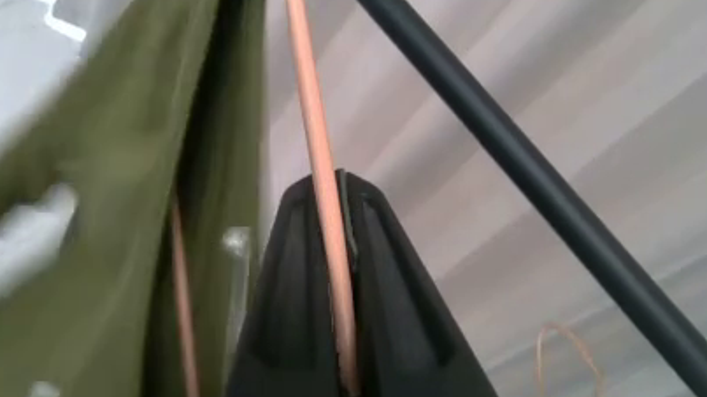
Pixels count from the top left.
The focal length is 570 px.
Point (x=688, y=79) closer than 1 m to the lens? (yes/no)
Yes.
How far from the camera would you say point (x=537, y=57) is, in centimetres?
I'd estimate 97.0 cm.
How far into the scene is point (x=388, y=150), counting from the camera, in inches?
47.9 in, roughly.
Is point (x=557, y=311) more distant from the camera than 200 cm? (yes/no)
No.
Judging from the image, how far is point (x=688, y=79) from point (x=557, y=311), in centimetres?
My estimate is 45.2 cm.
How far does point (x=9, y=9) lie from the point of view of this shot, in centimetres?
Its depth is about 157.6 cm.
